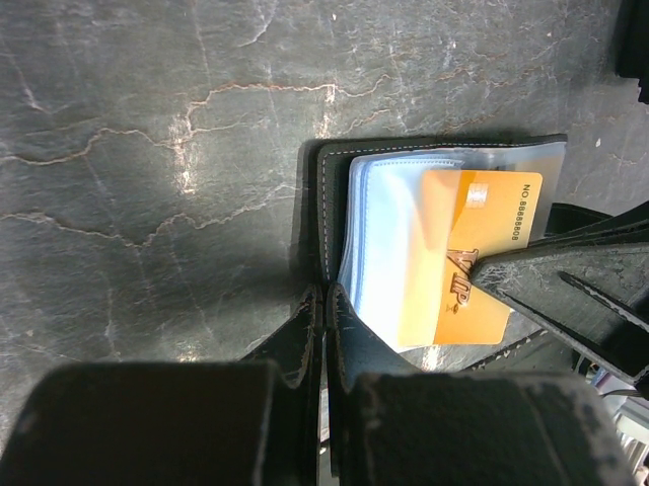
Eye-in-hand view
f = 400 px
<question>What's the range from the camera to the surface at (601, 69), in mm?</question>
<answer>232 mm</answer>
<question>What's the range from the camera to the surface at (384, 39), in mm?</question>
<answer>132 mm</answer>
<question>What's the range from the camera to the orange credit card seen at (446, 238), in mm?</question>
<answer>169 mm</answer>
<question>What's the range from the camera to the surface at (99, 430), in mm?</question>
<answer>30 mm</answer>
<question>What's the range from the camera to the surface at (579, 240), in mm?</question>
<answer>171 mm</answer>
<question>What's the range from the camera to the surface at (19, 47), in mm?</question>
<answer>80 mm</answer>
